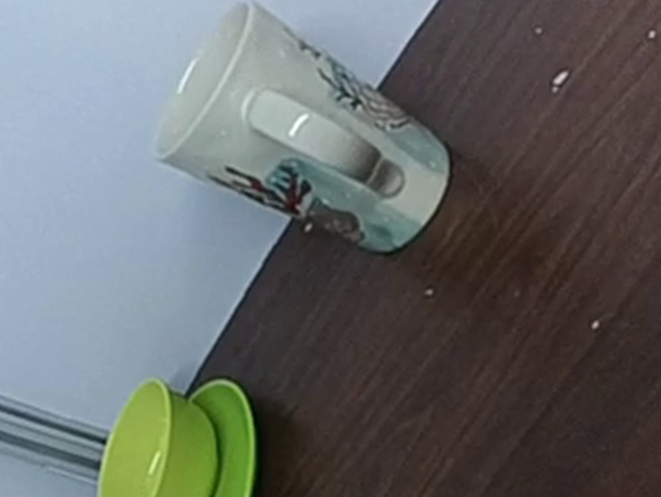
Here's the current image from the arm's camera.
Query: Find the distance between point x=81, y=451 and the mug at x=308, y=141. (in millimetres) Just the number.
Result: 387
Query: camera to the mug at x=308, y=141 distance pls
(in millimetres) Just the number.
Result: 305
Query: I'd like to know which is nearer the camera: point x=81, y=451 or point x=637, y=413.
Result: point x=637, y=413
